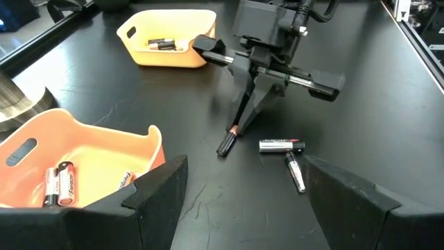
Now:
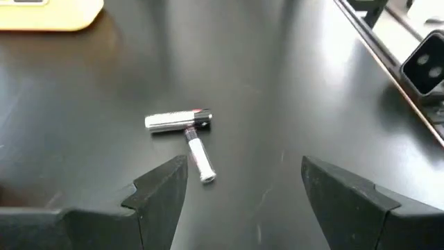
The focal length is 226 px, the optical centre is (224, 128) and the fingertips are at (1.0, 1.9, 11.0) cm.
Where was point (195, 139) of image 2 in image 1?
[294, 161]
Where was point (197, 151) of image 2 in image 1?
[295, 169]
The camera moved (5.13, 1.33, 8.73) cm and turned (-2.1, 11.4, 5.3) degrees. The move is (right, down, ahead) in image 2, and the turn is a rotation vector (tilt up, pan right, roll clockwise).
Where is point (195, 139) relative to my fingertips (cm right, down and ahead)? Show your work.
Same point in image 1: (294, 161)
Lens distortion: small
Corrected for the turn = (294, 161) rotated by (2.1, -11.4, -5.3) degrees = (249, 147)
Shift in x = 249 - 195 = 54 px
Pixels from centre = 249 - 224 = 25 px
Depth = (focal length * move right - pixels from centre * move ahead) / shift = (226 * 5.13 - 25 * 8.73) / 54 = (1159.38 - 218.25) / 54 = 941.13 / 54 = 17.4 cm
Right of the camera = (x - centre x) * depth / focal length = (195 - 224) * 17.4 / 226 = -2.2 cm
Down from the camera = (y - centre y) * depth / focal length = (139 - 128) * 17.4 / 226 = 0.8 cm
Offset = (right, down, depth) - fingertips = (-2.2, 0.8, 17.4) - (1.0, 1.9, 11.0) = (-3.2, -1.1, 6.4) cm
Between the fingers? no
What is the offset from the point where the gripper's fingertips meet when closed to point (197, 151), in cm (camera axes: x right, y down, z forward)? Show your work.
Same point in image 1: (295, 169)
Lens distortion: small
Corrected for the turn = (295, 169) rotated by (2.1, -11.4, -5.3) degrees = (251, 155)
Shift in x = 251 - 197 = 54 px
Pixels from centre = 251 - 224 = 27 px
Depth = (focal length * move right - pixels from centre * move ahead) / shift = (226 * 5.13 - 27 * 8.73) / 54 = (1159.38 - 235.71) / 54 = 923.67 / 54 = 17.1 cm
Right of the camera = (x - centre x) * depth / focal length = (197 - 224) * 17.1 / 226 = -2.0 cm
Down from the camera = (y - centre y) * depth / focal length = (151 - 128) * 17.1 / 226 = 1.7 cm
Offset = (right, down, depth) - fingertips = (-2.0, 1.7, 17.1) - (1.0, 1.9, 11.0) = (-3.0, -0.2, 6.1) cm
Between the fingers? no
